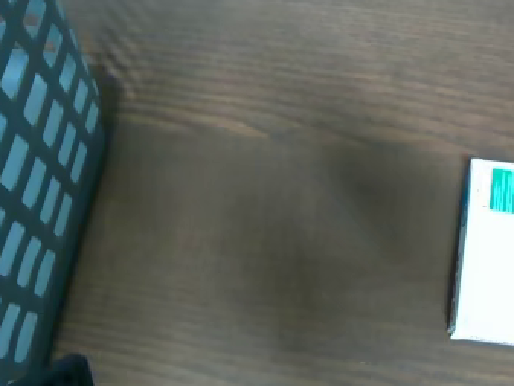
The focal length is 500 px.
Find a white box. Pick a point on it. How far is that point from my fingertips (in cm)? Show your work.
Where the fingertips would meet: pixel (320, 382), depth ≈ 9.5 cm
White box: pixel (496, 312), depth ≈ 30.2 cm
Ahead = object depth - fingertip depth = 30.2 - 9.5 = 20.7 cm
Right of the fingertips ≈ 10.5 cm
Down from the fingertips ≈ 3.0 cm
Total distance = √(ahead² + right² + down²) = √(20.7² + 10.5² + 3.0²) = 23.4 cm
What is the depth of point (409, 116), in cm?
38.5
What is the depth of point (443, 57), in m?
0.409
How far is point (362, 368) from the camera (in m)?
0.313
